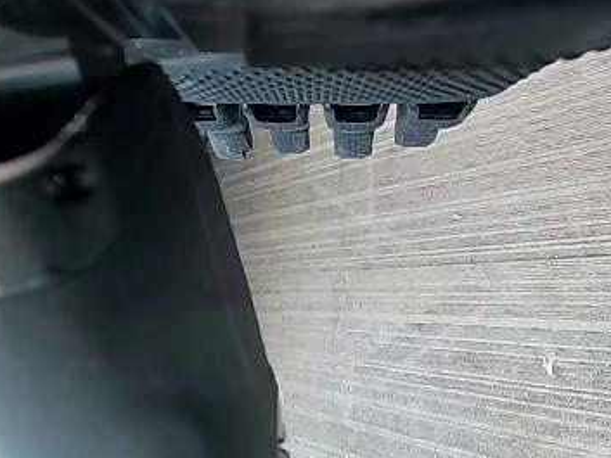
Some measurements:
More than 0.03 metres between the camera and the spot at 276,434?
yes
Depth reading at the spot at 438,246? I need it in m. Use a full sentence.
The spot at 438,246 lies at roughly 0.789 metres from the camera.
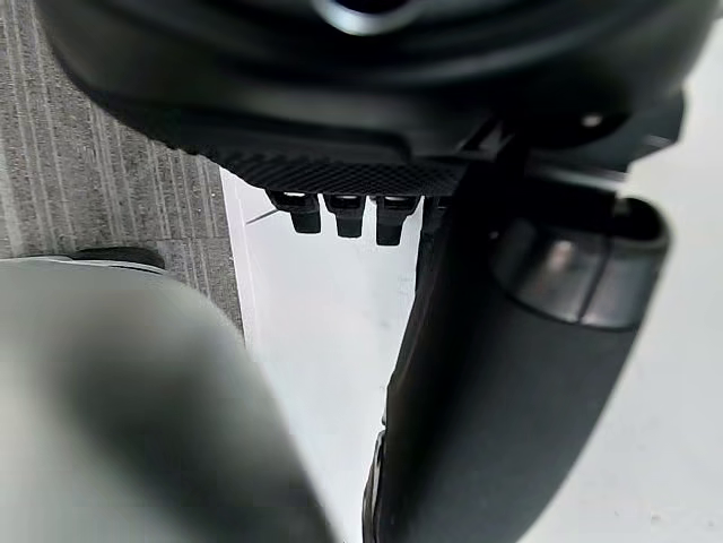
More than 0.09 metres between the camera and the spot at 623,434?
yes
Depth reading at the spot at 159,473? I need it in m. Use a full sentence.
The spot at 159,473 lies at roughly 0.112 metres from the camera.
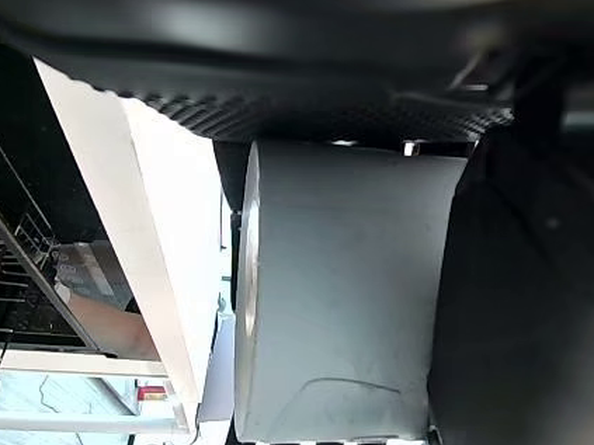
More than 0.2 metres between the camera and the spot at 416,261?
no
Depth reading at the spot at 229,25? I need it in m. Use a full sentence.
The spot at 229,25 lies at roughly 0.048 metres from the camera.
